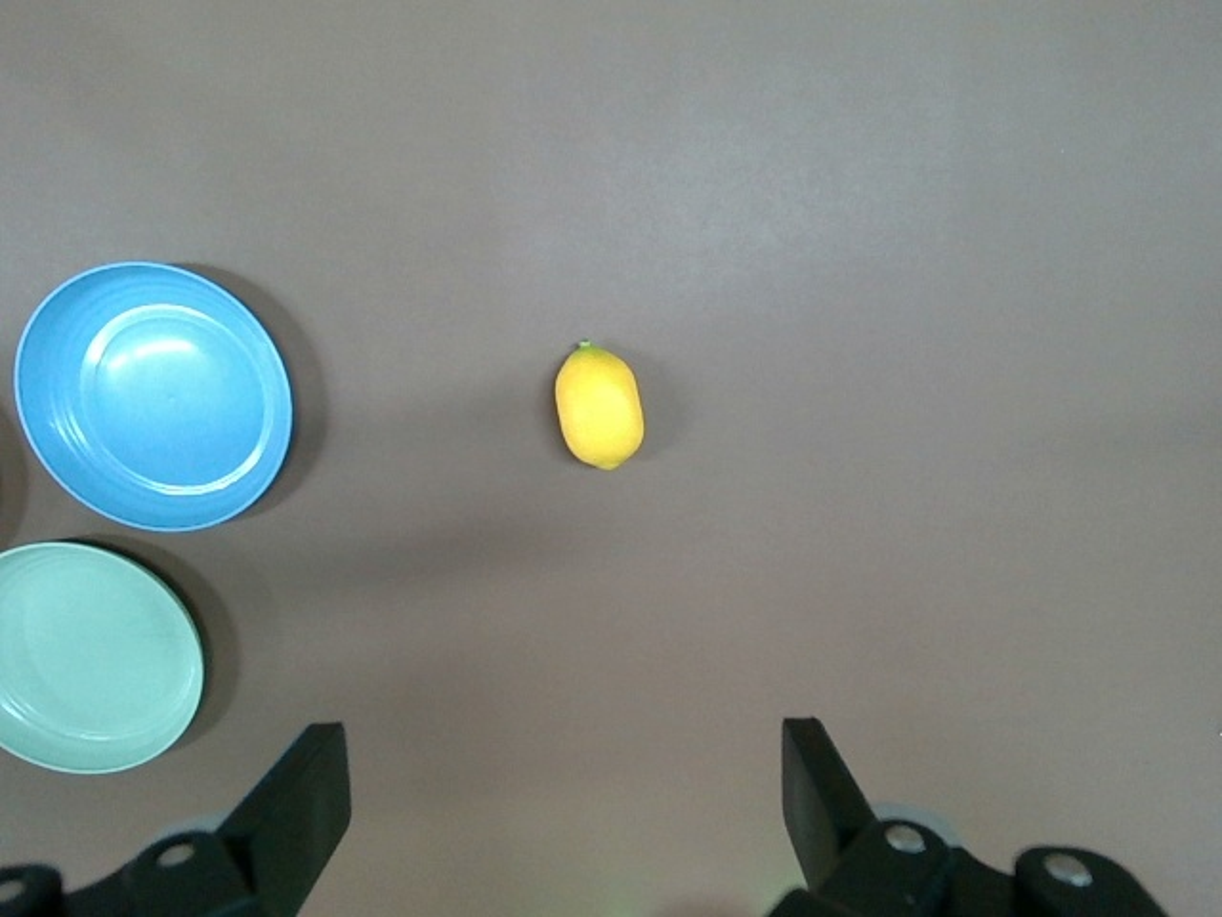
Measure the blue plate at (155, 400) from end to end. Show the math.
Actual span ≈ 20.1 cm
Opposite edges: (16, 396), (291, 396)
Span in pixels = 291 − 16 = 275 px
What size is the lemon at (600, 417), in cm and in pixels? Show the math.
Actual span ≈ 9.2 cm
Opposite edges: (588, 340), (609, 468)
Span in pixels = √((609 − 588)² + (468 − 340)²) = 130 px
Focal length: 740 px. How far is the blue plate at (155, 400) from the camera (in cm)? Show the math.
Distance = focal length × actual span / span in pixels = 740 × 20.1 / 275 = 54.1 cm
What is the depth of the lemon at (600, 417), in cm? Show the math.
Distance = focal length × actual span / span in pixels = 740 × 9.2 / 130 = 52.4 cm
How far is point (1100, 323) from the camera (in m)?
0.551
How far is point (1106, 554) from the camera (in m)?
0.589
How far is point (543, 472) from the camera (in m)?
0.573
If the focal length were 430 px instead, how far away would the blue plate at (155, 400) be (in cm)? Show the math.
Distance = focal length × actual span / span in pixels = 430 × 20.1 / 275 = 31.4 cm
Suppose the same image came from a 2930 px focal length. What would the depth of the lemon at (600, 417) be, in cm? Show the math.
Distance = focal length × actual span / span in pixels = 2930 × 9.2 / 130 = 207.4 cm
